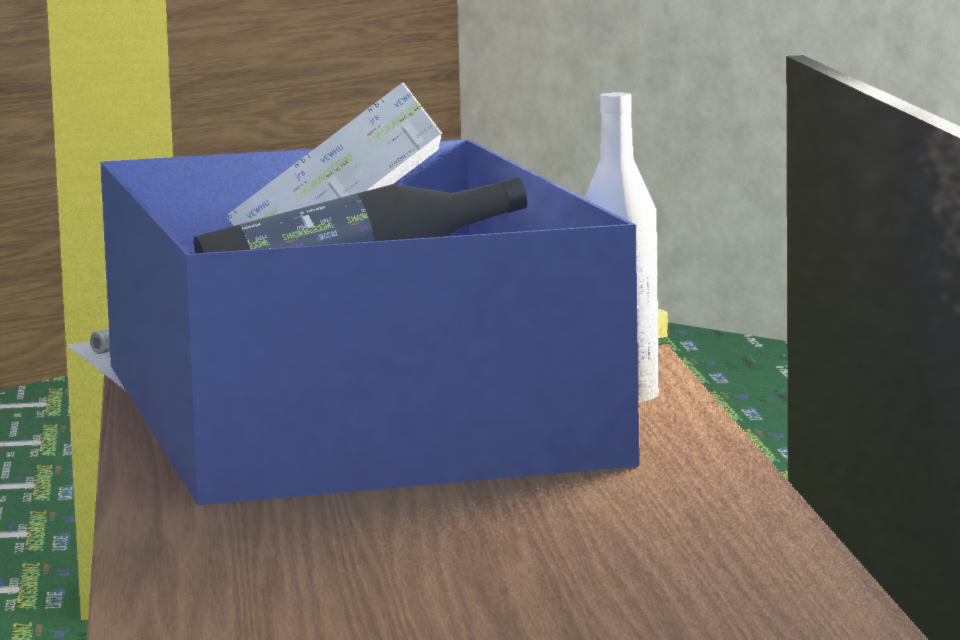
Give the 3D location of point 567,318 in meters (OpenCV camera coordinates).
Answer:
(0.077, -0.001, 2.522)

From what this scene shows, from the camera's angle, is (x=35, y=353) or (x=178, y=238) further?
(x=35, y=353)

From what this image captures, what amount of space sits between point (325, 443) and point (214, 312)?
6.06 inches

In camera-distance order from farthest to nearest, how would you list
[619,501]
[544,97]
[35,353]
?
1. [544,97]
2. [35,353]
3. [619,501]

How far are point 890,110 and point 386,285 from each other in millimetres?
587

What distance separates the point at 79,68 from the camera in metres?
4.11

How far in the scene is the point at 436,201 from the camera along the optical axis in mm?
2577

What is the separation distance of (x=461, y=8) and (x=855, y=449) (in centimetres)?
380.9

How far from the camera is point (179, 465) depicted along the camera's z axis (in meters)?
2.57

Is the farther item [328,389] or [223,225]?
[223,225]

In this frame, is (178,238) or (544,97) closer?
(178,238)

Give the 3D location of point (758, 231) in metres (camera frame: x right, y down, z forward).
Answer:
(0.599, -0.190, 6.139)

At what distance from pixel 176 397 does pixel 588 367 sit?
0.37m

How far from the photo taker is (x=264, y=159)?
3.04 m

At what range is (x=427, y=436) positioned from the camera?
2.51 m

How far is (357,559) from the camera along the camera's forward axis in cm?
229.6

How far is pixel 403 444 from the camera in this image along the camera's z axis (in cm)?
250.6

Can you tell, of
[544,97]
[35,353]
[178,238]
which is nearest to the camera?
[178,238]

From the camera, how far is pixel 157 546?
2.35 meters

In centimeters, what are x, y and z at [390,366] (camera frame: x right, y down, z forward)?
(-7.8, 4.1, 249.0)

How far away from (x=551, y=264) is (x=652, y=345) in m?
0.34

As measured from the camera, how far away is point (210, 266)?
2433mm

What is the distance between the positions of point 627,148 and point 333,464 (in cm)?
49.9
